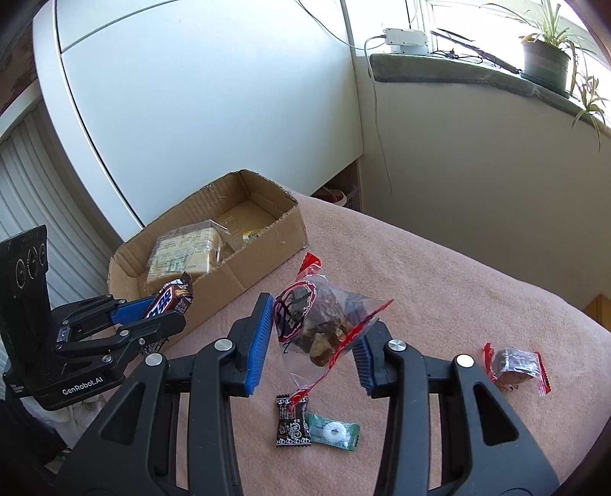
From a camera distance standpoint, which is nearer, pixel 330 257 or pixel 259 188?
pixel 330 257

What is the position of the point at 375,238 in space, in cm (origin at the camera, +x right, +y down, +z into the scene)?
(8.3, -0.3, 27.5)

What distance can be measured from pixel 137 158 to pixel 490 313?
1.582 feet

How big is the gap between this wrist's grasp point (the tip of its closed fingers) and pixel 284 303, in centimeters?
2.6

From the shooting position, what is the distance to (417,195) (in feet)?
2.02

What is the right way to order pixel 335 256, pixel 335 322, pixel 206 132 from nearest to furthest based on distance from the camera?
pixel 335 322 < pixel 335 256 < pixel 206 132

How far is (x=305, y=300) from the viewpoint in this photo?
98mm

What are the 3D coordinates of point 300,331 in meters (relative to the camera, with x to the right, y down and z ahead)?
(-0.003, 0.037, 0.091)

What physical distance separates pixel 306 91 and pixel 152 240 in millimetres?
425

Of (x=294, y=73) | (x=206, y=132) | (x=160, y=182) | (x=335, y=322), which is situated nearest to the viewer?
(x=335, y=322)

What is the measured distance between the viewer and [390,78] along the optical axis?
1.507 feet

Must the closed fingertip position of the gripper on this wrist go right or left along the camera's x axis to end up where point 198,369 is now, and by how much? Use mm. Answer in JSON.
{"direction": "left", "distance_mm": 36}

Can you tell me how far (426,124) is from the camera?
474mm

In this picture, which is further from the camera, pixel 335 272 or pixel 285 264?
pixel 285 264

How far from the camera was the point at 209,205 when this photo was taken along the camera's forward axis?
13.82 inches

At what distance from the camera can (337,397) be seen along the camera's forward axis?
0.16 m

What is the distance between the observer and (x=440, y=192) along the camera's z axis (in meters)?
0.56

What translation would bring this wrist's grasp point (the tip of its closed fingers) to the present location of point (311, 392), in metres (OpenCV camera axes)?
(0.003, 0.094, 0.043)

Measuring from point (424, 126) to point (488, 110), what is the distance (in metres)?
0.18

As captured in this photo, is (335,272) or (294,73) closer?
(335,272)

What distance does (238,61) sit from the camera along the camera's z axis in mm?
306

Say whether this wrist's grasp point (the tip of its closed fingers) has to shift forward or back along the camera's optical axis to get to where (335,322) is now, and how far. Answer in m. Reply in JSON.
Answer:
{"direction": "back", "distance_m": 0.049}

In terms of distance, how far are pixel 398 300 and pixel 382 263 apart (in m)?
0.05

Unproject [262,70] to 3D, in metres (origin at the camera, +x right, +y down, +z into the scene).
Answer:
(-0.082, -0.316, 0.346)

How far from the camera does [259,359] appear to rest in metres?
0.08

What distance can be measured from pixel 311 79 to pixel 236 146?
238 millimetres

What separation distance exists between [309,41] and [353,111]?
0.824 feet
